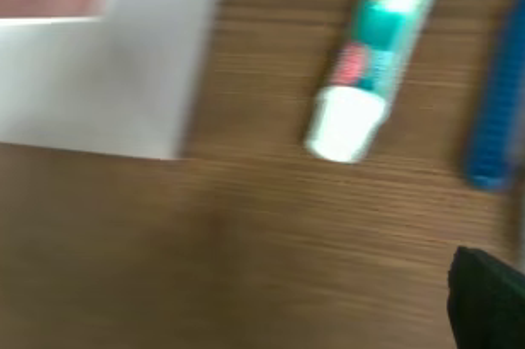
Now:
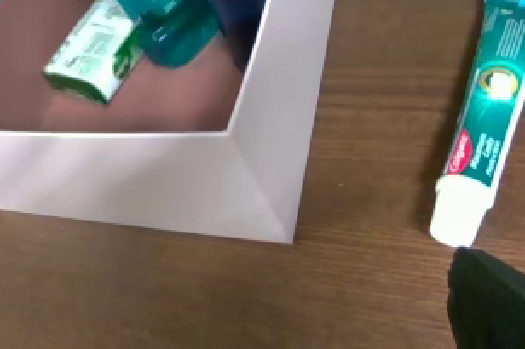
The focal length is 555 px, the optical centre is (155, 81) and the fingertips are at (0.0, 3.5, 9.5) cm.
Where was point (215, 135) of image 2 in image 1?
[87, 20]
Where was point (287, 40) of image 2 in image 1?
out of view
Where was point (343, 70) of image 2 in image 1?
out of view
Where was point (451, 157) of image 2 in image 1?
[339, 68]
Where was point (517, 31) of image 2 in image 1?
out of view
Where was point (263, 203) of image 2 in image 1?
[142, 113]
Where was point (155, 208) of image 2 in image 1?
[25, 118]
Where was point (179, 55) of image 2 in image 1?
out of view
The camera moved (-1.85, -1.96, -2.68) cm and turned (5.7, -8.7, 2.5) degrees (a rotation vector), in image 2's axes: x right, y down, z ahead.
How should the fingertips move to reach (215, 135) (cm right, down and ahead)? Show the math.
Same point in image 1: (87, 20)
Lens distortion: small
With the camera's turn undone = (87, 20) rotated by (-5.7, 8.7, -2.5) degrees = (170, 77)
Parallax in y = 77 - 135 = -58 px
Pixels from centre = 77 - 81 = -4 px
Depth = (focal length * move down - pixels from centre * move ahead) / parallax = (555 * (-1.96) - (-4) * (-2.68)) / (-58) = (-1087.8 - 10.72) / (-58) = -1098.52 / (-58) = 18.9 cm
Right of the camera = (x - centre x) * depth / focal length = (215 - 155) * 18.9 / 555 = 2.0 cm
Down from the camera = (y - centre y) * depth / focal length = (135 - 81) * 18.9 / 555 = 1.8 cm
Offset = (right, down, depth) - fingertips = (2.0, 1.8, 18.9) - (0.0, 3.5, 9.5) = (2.0, -1.7, 9.4) cm
If I closed now, would that point be between the fingertips? no
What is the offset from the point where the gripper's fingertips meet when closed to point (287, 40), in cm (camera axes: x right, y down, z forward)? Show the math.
Same point in image 1: out of view, so can't triangulate
Depth by eye ≈ 25.3 cm
Right of the camera = (x - centre x) * depth / focal length = (287 - 155) * 25.3 / 555 = 6.0 cm
Down from the camera = (y - centre y) * depth / focal length = (40 - 81) * 25.3 / 555 = -1.9 cm
Offset = (right, down, depth) - fingertips = (6.0, -1.9, 25.3) - (0.0, 3.5, 9.5) = (6.0, -5.4, 15.8) cm
If I closed now, would that point be between the fingertips? no
